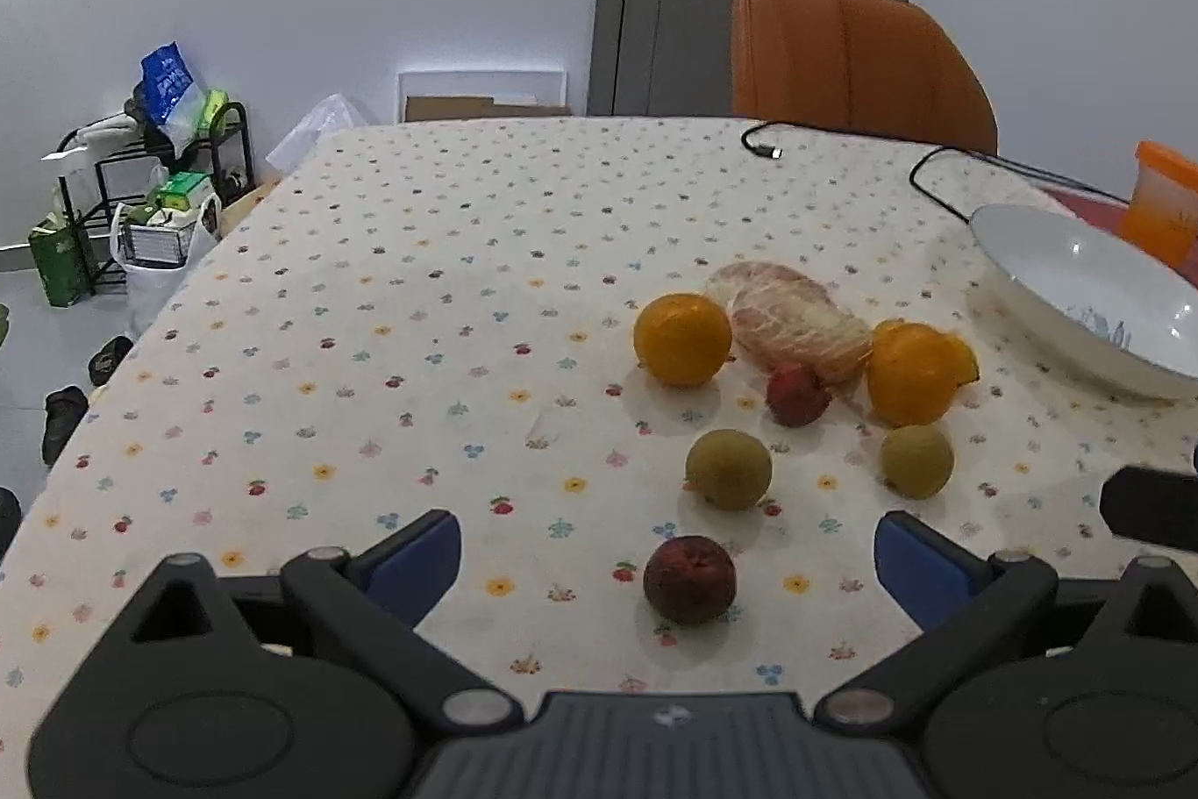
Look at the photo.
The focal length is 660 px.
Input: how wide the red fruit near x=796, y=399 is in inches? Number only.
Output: 0.9
